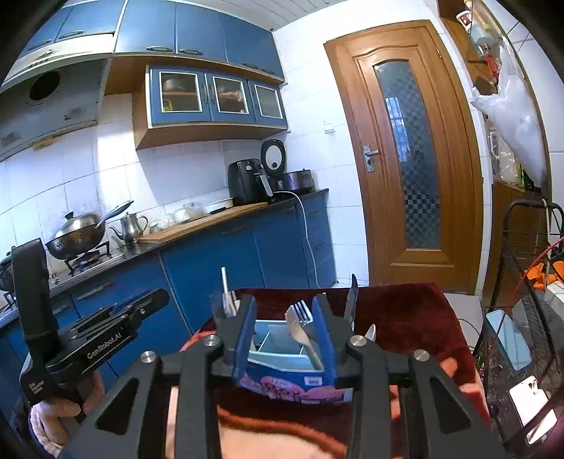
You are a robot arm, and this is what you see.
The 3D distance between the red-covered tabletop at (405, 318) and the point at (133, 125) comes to 151.5 cm.
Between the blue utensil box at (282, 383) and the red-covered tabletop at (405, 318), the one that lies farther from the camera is the red-covered tabletop.
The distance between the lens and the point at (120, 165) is 91.0 cm.
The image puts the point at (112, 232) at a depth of 89.9 cm.
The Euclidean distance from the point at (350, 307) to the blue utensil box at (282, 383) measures 12.9 cm.
